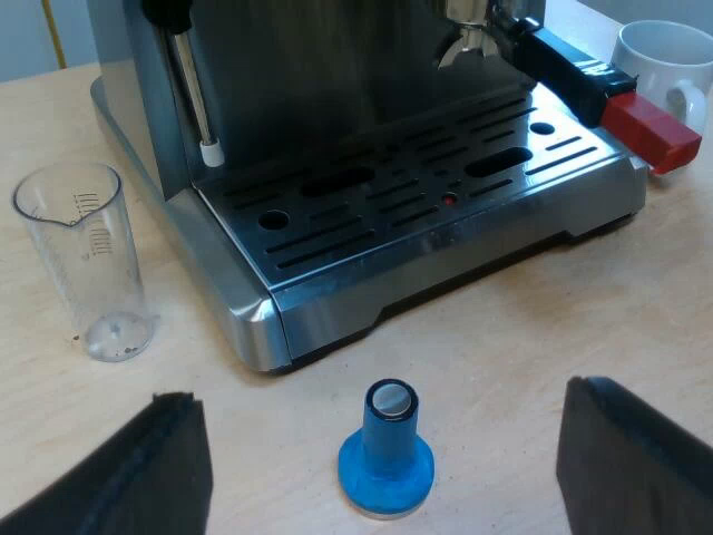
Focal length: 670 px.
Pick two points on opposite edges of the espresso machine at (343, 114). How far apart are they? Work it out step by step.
Real size ≈ 27.2 cm
Endpoints: (148, 203), (541, 26)
Size in pixels = sqrt((541 - 148)^2 + (203 - 26)^2) = 431 px
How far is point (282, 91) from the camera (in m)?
0.435
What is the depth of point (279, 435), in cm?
37.4
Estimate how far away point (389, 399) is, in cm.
30.8
